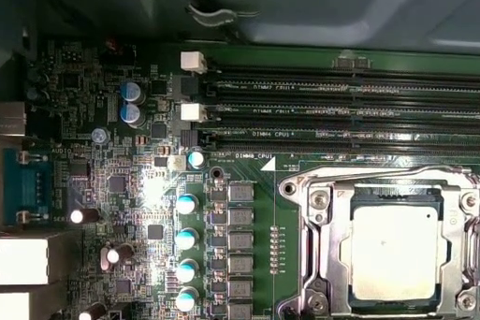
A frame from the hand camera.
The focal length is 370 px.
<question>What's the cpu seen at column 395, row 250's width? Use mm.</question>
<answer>40mm</answer>
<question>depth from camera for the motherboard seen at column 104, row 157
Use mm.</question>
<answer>163mm</answer>
